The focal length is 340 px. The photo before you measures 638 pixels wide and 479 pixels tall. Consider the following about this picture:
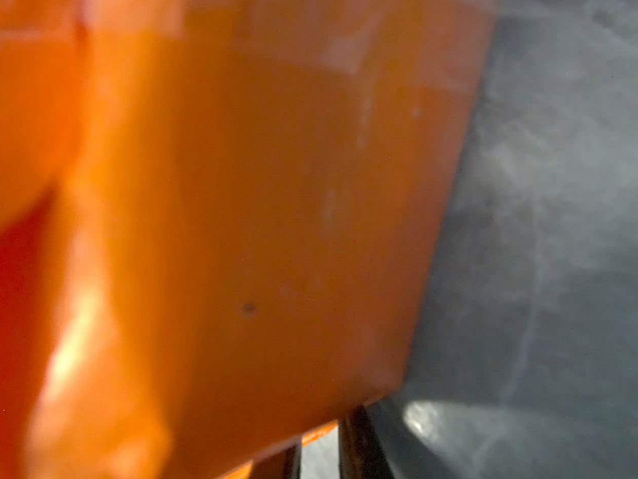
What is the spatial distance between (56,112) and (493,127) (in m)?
0.086

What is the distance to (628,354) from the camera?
6.9 centimetres

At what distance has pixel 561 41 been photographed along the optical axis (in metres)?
0.072

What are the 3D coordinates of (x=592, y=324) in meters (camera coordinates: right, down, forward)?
(0.056, 0.016, 0.072)

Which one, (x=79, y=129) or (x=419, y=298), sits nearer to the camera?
(x=79, y=129)

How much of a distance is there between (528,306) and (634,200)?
2.8 cm

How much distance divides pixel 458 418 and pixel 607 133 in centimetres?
6.8

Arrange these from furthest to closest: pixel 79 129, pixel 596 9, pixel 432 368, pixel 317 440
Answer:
1. pixel 317 440
2. pixel 432 368
3. pixel 596 9
4. pixel 79 129

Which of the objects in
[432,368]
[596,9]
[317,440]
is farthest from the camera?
[317,440]

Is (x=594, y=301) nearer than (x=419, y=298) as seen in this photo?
Yes

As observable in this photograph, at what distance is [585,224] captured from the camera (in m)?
0.071

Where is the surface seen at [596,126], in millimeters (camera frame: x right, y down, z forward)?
(57, -22, 69)

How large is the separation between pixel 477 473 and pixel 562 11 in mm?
100

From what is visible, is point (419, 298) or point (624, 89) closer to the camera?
point (624, 89)

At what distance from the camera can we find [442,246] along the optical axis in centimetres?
8.8

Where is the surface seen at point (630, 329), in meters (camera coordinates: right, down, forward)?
(0.061, 0.016, 0.069)

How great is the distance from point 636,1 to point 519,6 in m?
0.021

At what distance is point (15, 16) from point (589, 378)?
120 millimetres

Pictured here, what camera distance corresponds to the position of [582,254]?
2.83 inches

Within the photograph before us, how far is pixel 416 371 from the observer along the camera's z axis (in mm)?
94

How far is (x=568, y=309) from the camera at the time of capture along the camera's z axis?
0.243 feet

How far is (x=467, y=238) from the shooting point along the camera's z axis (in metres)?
0.085

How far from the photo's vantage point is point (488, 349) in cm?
8.3
